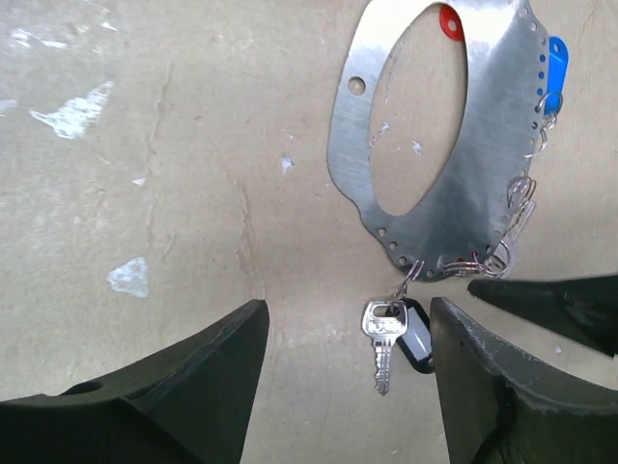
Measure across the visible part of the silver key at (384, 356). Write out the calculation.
Physical span ≈ 5.2 cm
Endpoints: (384, 301), (384, 394)
Span in pixels = 394 - 301 = 93 px
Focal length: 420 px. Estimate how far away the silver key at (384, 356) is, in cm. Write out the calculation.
Distance from the camera = focal length * physical span / span in pixels = 420 * 5.2 / 93 = 23.5 cm
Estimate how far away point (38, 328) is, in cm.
16.6
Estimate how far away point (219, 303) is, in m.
0.19
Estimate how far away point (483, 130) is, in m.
0.23
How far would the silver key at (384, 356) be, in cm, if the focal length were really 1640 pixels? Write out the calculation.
Distance from the camera = focal length * physical span / span in pixels = 1640 * 5.2 / 93 = 91.7 cm
